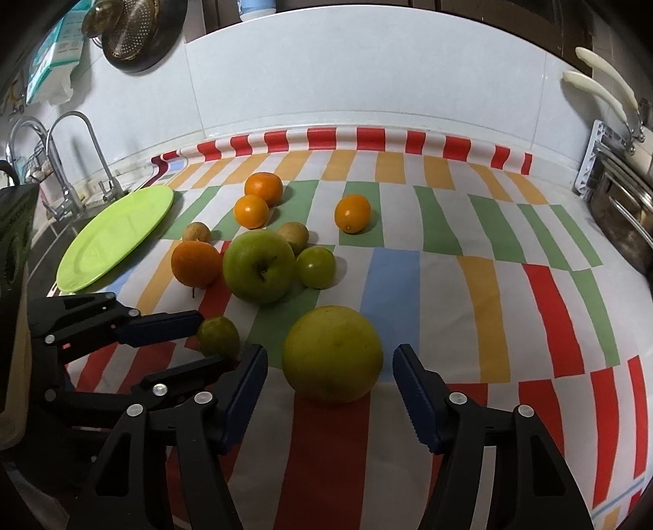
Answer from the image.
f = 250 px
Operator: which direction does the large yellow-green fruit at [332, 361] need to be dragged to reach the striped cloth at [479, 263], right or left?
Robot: Right.
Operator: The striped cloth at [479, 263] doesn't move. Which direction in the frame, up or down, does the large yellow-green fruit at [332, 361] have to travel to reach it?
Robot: Up.
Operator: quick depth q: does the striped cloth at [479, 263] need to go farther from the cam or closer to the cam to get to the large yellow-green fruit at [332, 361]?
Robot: Closer.
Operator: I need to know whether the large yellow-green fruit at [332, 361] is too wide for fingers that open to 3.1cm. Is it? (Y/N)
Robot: Y.
